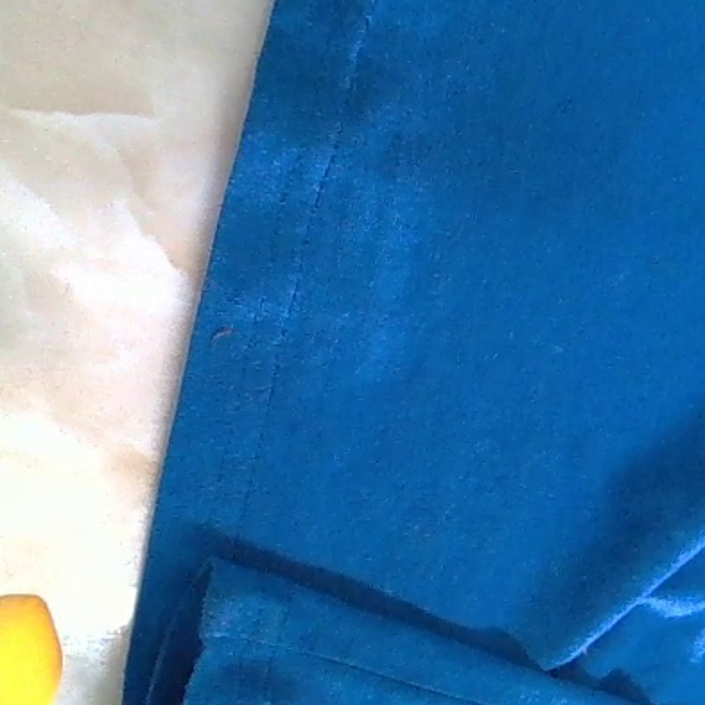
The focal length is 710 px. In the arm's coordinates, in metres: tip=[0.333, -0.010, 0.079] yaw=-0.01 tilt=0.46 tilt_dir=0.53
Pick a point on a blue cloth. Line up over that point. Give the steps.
Blue cloth: pixel (587, 365)
Spot straight below the gripper: (288, 477)
Gap right in the image ≈ 0.073 m
Gap up in the image ≈ 0.021 m
Image right, in the arm's axes = (cos(yaw), sin(yaw)) = (cos(-0.01), sin(-0.01)) = (1.000, -0.010)
Image up, in the arm's axes = (-sin(yaw), cos(yaw)) = (0.010, 1.000)
Move = gap right × image right + gap up × image up = 0.073 × (1.000, -0.010) + 0.021 × (0.010, 1.000) = (0.073, 0.020) m
Target = tip + move = (0.333, -0.010) + (0.073, 0.020) = (0.406, 0.010) m
Distance to move = √(0.073² + 0.020²) = 0.076 m
Lined up already (within 0.02 m)? 0.076 ≥ 0.02, so no
